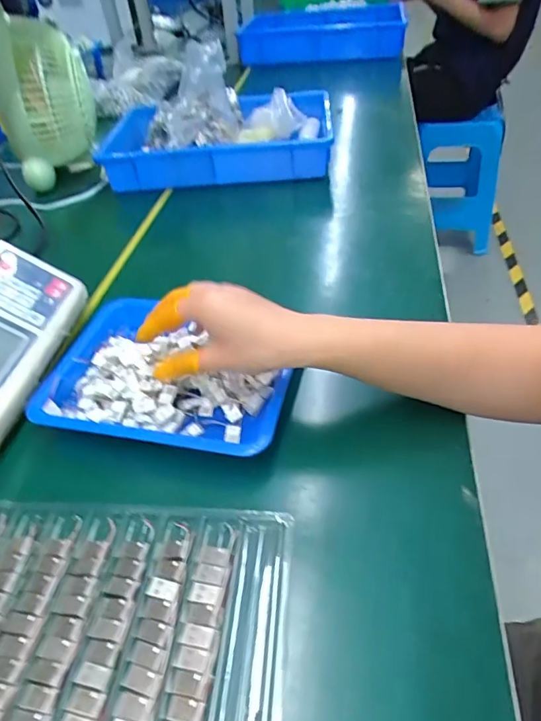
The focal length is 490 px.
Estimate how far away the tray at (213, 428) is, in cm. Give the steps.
Edge pixels: (40, 384), (278, 421)
Actual span ≈ 22.1 cm
Span in the image = √((278 - 40)² + (421 - 384)²) = 241 px
Depth = focal length · actual span / span in the image = 490 · 22.1 / 241 = 44.9 cm
